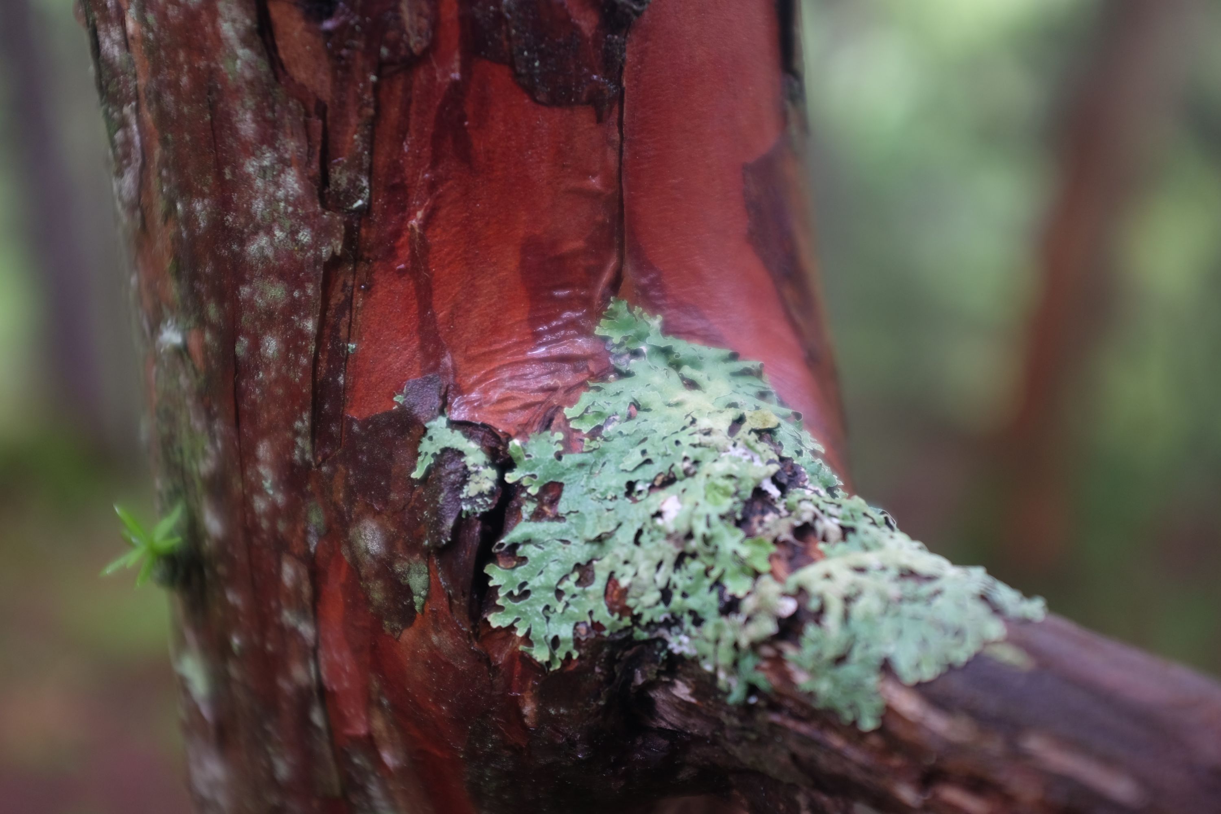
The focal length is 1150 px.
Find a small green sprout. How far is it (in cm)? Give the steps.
Position in the image: (145, 543)
Opposite edges: (103, 575), (181, 506)
Apparent size = √((181 − 103)² + (575 − 506)²) = 104 px
Real size ≈ 1.8 cm
Distance = focal length × real size ÷ apparent size = 1150 × 1.8 ÷ 104 = 19.9 cm
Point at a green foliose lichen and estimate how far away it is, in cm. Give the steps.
Position in the image: (719, 535)
Opposite edges: (431, 422), (978, 647)
Apparent size = √((978 − 431)² + (647 − 422)²) = 591 px
Real size ≈ 8.1 cm
Distance = focal length × real size ÷ apparent size = 1150 × 8.1 ÷ 591 = 15.8 cm
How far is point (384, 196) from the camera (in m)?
0.168
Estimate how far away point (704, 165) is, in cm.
18.8
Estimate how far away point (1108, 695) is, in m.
0.129
